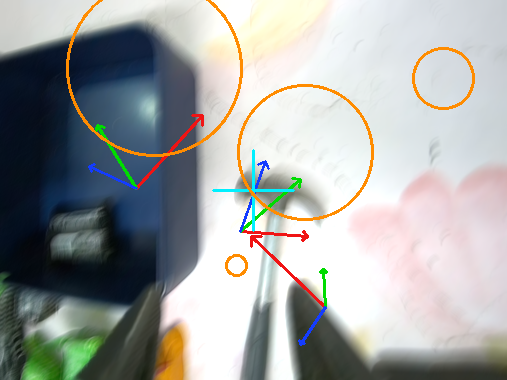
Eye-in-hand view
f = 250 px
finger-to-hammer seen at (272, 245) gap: 100 mm
